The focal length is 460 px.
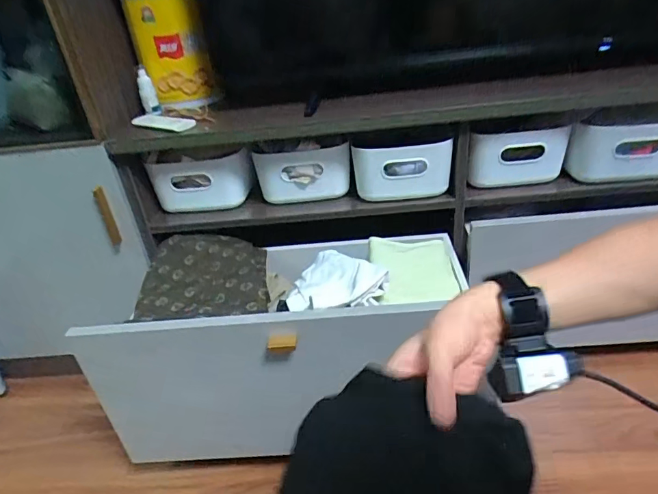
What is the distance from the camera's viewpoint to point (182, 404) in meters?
0.76

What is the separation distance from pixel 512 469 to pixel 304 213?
663 millimetres

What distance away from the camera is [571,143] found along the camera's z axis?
865 millimetres

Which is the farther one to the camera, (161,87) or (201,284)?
(161,87)

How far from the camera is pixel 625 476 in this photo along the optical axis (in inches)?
32.12

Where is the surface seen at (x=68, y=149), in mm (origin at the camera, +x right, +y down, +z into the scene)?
(-477, -179, 848)

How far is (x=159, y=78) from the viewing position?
3.119 feet

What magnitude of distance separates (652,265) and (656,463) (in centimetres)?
69.6

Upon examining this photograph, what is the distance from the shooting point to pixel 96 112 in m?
0.83

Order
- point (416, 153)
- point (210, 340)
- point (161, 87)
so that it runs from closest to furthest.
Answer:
point (210, 340) → point (416, 153) → point (161, 87)

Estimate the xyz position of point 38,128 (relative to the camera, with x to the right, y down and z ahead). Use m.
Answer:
(-0.570, -0.232, 0.909)

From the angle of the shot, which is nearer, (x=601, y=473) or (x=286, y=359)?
(x=286, y=359)

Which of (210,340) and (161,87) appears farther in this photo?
(161,87)

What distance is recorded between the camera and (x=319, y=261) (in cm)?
87.0

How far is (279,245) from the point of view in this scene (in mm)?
977

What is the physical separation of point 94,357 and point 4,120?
21.99 inches

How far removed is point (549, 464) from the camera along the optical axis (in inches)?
32.78

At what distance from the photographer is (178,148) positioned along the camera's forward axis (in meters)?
0.88

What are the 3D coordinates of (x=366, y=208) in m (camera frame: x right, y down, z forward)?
(0.076, -0.079, 0.945)

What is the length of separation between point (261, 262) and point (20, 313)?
0.63 meters

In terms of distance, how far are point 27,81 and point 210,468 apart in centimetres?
82.6

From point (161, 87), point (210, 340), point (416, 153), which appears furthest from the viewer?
point (161, 87)

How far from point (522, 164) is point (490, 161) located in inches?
2.61
